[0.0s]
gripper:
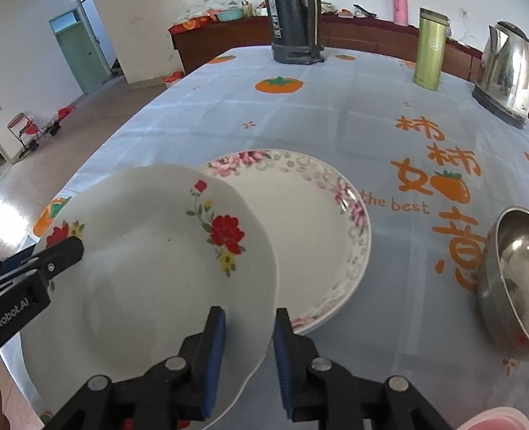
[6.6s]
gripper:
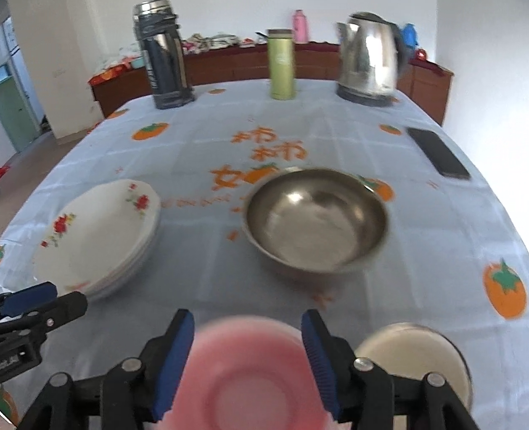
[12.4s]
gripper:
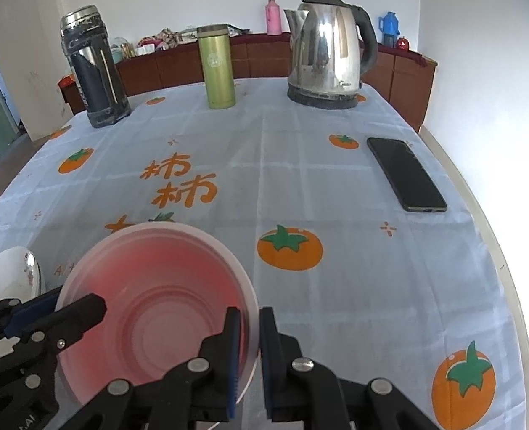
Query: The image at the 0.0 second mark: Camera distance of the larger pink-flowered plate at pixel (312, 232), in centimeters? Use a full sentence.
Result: From where the picture was taken, the larger pink-flowered plate at pixel (312, 232) is about 20.8 cm away.
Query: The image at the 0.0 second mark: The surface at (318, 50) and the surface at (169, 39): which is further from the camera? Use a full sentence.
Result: Comparing the surface at (169, 39) and the surface at (318, 50), the more distant object is the surface at (169, 39).
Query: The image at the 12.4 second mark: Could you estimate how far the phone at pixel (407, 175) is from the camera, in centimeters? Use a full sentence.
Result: In camera coordinates, the phone at pixel (407, 175) has a depth of 32.3 cm.
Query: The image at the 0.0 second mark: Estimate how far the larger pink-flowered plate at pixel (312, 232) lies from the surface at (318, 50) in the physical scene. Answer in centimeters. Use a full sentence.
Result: Measured point to point, the surface at (318, 50) and the larger pink-flowered plate at pixel (312, 232) are 50.5 cm apart.
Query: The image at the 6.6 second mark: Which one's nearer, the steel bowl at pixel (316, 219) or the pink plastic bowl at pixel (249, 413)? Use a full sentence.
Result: Between the steel bowl at pixel (316, 219) and the pink plastic bowl at pixel (249, 413), the one that comes first in depth is the pink plastic bowl.
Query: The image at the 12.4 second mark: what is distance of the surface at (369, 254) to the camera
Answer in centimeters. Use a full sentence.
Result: The surface at (369, 254) has a depth from the camera of 24.3 cm.
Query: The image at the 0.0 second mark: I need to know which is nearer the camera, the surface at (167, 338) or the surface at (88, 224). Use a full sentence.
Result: From the camera's viewpoint, the closer of the surface at (167, 338) and the surface at (88, 224) is the surface at (167, 338).
